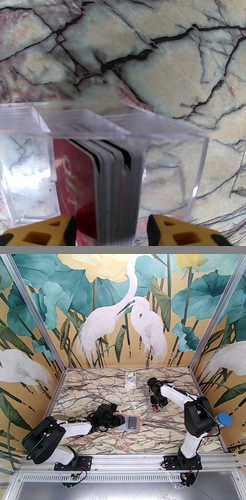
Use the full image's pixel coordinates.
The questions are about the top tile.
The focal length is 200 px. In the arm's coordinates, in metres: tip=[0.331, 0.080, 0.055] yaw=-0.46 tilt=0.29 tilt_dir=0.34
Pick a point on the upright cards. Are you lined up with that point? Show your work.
Upright cards: at (117, 169)
Where the gripper would land: (118, 208)
Offset right in the image ≈ -0.003 m
Offset up in the image ≈ 0.030 m
Image right, in the arm's axes = (cos(yaw), sin(yaw)) = (cos(-0.46), sin(-0.46)) = (0.896, -0.444)
Image up, in the arm's axes = (-sin(yaw), cos(yaw)) = (0.444, 0.896)
Move = offset right × image right + offset up × image up = -0.003 × (0.896, -0.444) + 0.030 × (0.444, 0.896) = (0.011, 0.028) m
New position = tip + move = (0.331, 0.080) + (0.011, 0.028) = (0.342, 0.108) m
Distance to move = √(0.011² + 0.028²) = 0.030 m
Lined up (within 0.02 m)? 0.030 ≥ 0.02, so no
